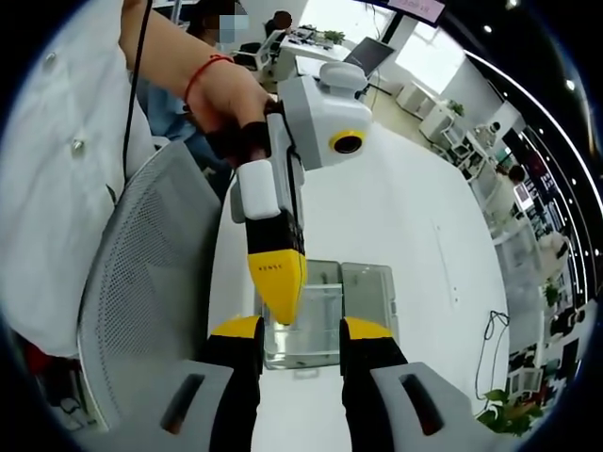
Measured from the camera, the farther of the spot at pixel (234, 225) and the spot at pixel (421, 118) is the spot at pixel (421, 118).
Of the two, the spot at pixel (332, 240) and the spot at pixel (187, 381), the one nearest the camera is the spot at pixel (187, 381).
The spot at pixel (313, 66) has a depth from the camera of 621 millimetres.
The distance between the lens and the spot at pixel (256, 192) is 102 millimetres.
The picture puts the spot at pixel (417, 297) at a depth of 371 millimetres.
